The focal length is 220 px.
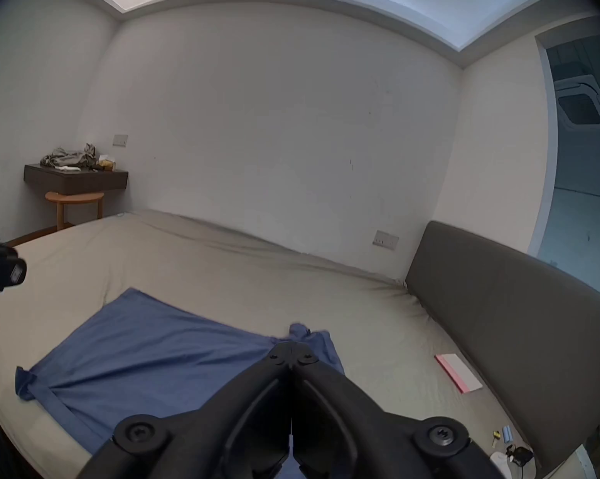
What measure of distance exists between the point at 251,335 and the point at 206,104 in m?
1.467

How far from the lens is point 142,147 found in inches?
50.76

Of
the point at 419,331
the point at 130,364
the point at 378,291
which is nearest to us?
the point at 130,364

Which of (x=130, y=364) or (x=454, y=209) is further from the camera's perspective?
(x=454, y=209)

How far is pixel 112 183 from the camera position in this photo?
119.0 centimetres

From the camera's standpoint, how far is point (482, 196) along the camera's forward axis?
937 millimetres

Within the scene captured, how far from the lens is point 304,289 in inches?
37.13

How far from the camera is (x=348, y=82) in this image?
1196 millimetres

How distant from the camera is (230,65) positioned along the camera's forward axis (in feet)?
3.824

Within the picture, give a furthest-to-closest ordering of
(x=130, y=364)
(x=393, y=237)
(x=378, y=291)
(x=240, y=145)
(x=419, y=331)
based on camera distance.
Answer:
(x=393, y=237), (x=240, y=145), (x=378, y=291), (x=419, y=331), (x=130, y=364)

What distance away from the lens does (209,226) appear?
136.6 centimetres

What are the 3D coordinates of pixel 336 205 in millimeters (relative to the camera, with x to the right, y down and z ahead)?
(234, -222, 1383)

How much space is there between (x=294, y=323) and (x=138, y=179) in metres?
1.592

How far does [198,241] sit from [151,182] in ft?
2.483

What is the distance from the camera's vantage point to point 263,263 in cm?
109.1

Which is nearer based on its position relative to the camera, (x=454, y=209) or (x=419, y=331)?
(x=419, y=331)

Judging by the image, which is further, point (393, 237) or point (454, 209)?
point (393, 237)

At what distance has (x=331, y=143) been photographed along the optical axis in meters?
1.296

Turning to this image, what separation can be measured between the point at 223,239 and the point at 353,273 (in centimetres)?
81.8

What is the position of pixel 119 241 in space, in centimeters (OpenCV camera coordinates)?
(-83.5, -0.3, 78.7)

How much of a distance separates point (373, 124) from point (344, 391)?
4.979ft

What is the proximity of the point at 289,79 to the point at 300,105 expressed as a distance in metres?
0.208

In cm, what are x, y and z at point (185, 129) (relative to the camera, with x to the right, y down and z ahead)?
(-78.6, -77.6, 127.2)
